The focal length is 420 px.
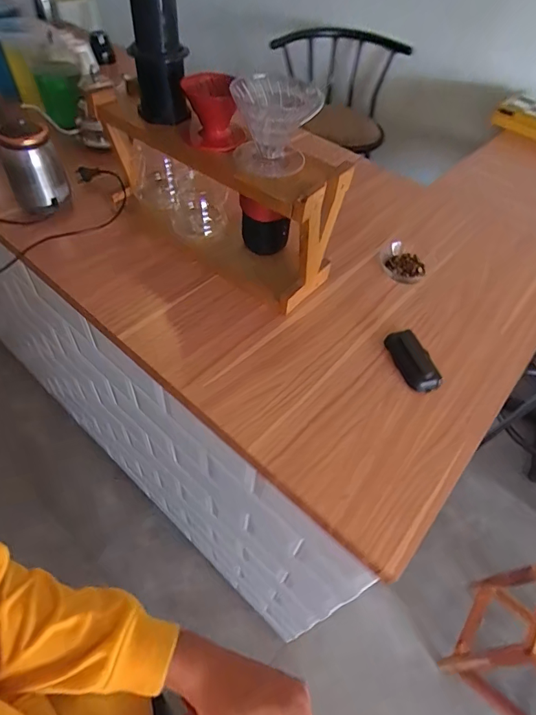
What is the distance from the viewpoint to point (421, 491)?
520mm

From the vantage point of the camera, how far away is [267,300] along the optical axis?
2.271 feet

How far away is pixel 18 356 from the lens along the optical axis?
5.565 ft

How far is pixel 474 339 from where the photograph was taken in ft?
2.255

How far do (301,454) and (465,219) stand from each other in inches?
26.51

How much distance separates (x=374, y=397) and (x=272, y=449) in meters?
0.172

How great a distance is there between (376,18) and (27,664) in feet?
5.248

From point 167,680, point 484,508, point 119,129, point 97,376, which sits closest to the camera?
point 167,680

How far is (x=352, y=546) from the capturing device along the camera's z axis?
47.4cm

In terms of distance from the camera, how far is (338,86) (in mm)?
1616

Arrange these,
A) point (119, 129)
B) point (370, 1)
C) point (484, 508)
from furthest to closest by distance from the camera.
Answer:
point (484, 508), point (370, 1), point (119, 129)

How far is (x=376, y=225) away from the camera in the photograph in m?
0.846

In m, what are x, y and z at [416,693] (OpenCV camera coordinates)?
(0.422, 0.956, 1.184)

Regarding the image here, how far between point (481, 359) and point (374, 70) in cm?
141.4

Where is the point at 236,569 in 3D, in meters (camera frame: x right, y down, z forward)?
(-0.081, 0.546, 1.073)

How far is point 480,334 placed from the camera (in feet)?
2.287

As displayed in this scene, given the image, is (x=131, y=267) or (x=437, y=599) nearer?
(x=131, y=267)

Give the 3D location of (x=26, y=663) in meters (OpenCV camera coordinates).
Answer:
(-0.189, 0.239, 0.326)

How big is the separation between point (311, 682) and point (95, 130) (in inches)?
58.60

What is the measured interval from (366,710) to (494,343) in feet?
3.552

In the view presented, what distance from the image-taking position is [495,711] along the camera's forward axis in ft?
3.674

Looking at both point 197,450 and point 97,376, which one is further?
point 97,376

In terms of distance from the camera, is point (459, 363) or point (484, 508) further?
point (484, 508)
